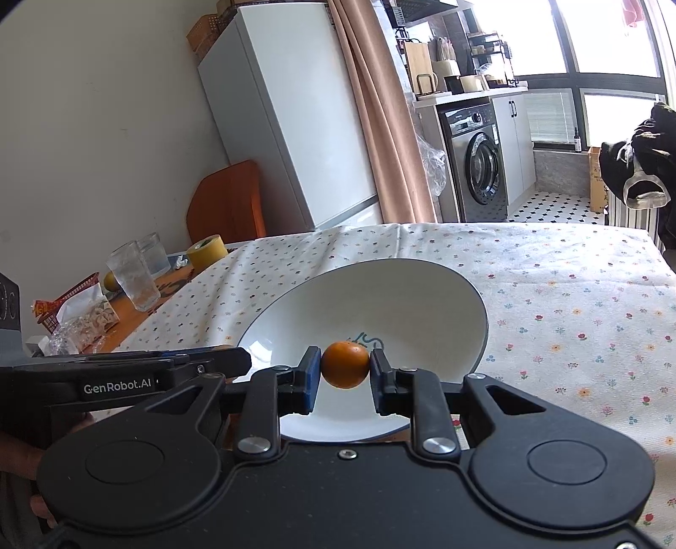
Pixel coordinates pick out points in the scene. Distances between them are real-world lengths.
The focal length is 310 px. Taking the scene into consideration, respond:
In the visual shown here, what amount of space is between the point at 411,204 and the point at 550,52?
6.664 ft

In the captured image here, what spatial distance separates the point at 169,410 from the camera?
7.0 centimetres

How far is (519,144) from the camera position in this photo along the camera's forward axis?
195.9cm

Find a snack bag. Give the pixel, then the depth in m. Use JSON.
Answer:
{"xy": [85, 317], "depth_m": 0.454}

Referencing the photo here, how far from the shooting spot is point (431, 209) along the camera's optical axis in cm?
133.9

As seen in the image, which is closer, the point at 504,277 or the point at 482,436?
the point at 482,436

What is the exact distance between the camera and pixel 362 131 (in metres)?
1.138

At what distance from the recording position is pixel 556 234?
0.339 m

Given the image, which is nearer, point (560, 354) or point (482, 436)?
point (482, 436)

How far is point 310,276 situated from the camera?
1.395 ft

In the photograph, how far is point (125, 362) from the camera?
0.360ft

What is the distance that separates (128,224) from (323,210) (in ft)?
2.848

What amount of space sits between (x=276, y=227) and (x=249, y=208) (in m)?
0.167

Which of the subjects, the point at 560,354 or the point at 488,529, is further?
the point at 560,354

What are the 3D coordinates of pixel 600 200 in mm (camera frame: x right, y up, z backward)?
(1777, 550, -1634)

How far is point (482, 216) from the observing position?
176.0 cm

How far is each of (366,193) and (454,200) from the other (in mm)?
606

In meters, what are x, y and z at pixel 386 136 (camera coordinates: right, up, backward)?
(0.153, 0.552, -1.134)
